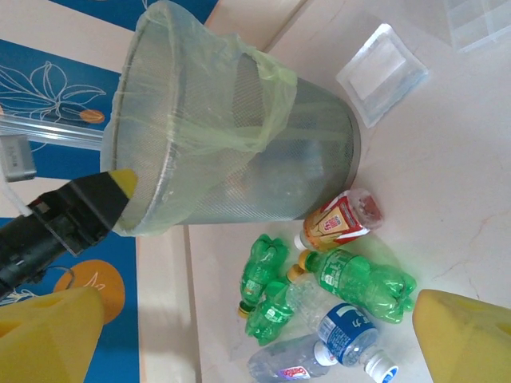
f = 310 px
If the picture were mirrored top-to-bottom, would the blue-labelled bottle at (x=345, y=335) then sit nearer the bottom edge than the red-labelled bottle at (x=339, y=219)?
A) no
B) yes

A) no

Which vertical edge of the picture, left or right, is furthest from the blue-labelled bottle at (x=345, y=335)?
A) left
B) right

A) left

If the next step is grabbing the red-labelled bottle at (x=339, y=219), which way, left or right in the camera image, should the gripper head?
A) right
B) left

A) right

